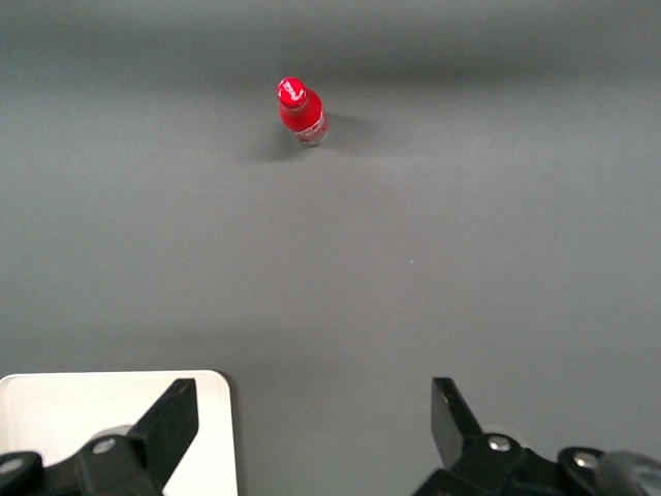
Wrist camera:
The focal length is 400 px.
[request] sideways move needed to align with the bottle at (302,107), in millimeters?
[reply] Maybe 28 mm left.
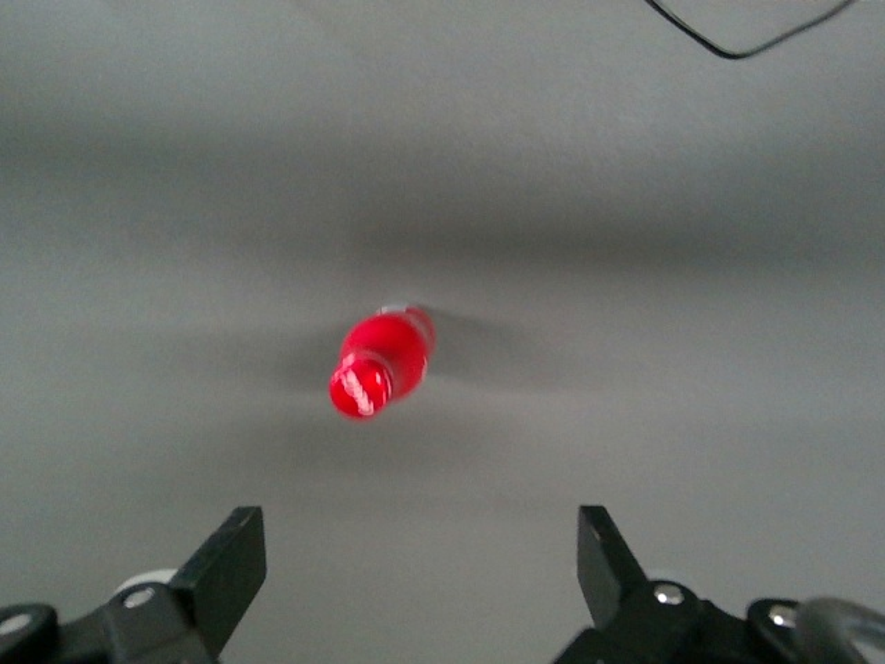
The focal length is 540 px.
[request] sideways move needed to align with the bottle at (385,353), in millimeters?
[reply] Maybe 24 mm left.
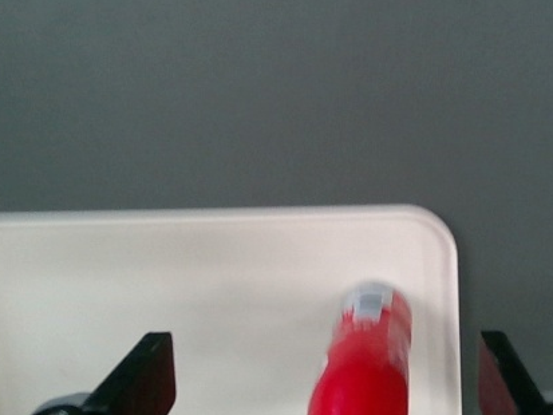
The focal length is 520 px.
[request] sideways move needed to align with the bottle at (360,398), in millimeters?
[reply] Maybe 13 mm right.
